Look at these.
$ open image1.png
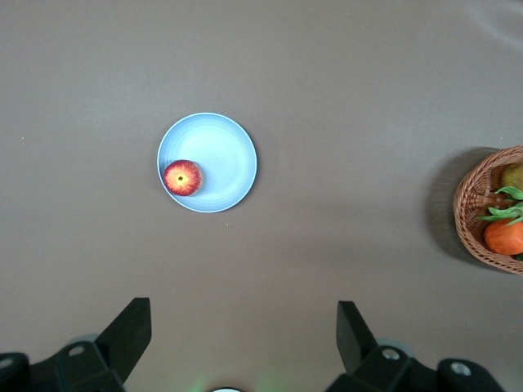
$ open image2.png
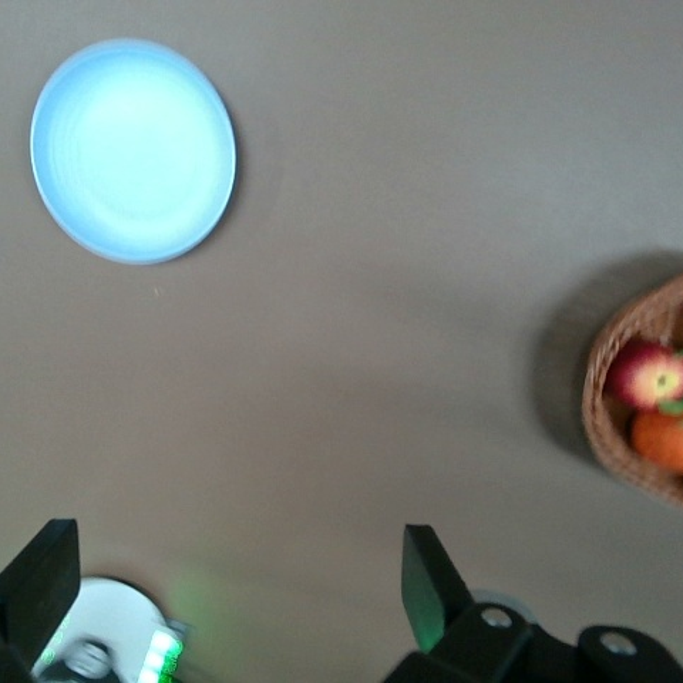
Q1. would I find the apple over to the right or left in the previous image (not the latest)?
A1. Left

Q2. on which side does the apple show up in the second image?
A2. Right

